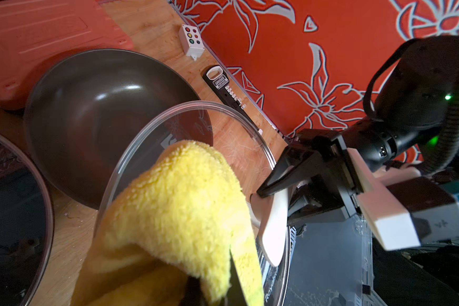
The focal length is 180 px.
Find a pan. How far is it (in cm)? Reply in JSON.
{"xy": [100, 109], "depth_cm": 35.9}
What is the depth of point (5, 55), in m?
0.280
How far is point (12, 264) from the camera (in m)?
0.252
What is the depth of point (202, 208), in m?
0.073
